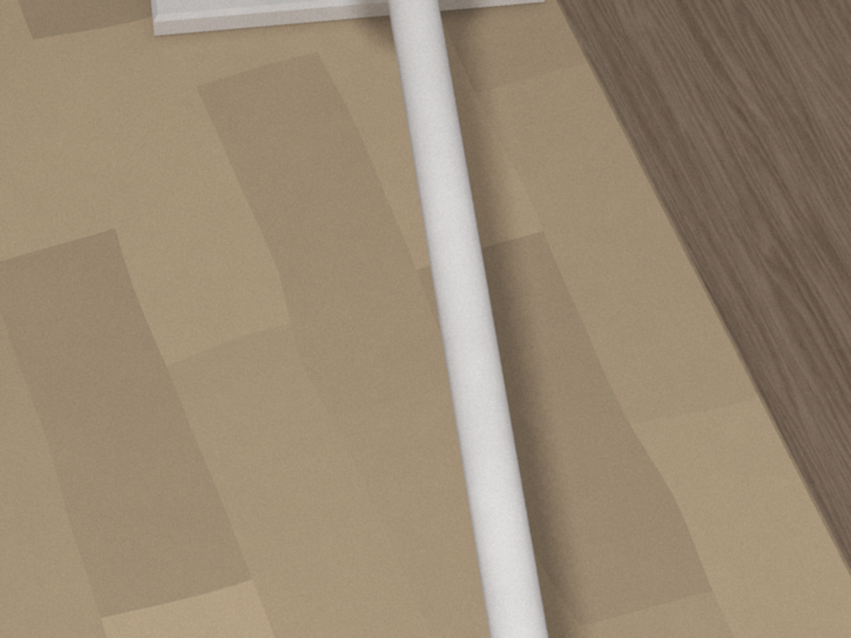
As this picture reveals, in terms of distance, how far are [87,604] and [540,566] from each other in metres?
0.163

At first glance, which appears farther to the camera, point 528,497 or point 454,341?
point 528,497

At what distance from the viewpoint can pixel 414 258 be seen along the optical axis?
137.2 centimetres

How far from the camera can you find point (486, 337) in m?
1.047

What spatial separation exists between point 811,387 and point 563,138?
786 mm

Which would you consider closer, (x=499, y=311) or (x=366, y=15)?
(x=499, y=311)

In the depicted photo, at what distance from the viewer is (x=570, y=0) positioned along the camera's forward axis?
93.27 inches

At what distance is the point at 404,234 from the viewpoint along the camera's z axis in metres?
1.379

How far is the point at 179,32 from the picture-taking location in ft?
4.733

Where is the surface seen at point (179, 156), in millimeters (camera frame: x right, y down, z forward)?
(-97, -64, 1404)

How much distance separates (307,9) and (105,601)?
0.954 ft

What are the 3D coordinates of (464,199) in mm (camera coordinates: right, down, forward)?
(12, -36, 1081)

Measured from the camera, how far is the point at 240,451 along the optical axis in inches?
51.72

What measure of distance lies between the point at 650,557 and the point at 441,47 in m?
0.249

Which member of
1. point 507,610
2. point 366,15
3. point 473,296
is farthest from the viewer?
point 366,15

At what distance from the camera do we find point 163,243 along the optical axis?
4.514 ft

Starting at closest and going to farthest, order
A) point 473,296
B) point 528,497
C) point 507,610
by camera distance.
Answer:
point 507,610, point 473,296, point 528,497

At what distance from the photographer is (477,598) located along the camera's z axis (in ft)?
4.177

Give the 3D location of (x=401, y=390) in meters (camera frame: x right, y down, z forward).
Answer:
(-0.009, 0.027, 1.332)

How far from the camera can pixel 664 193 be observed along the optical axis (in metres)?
2.264

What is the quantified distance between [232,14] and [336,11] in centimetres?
4.2

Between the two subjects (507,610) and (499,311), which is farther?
(499,311)

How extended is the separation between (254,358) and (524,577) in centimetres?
36.4
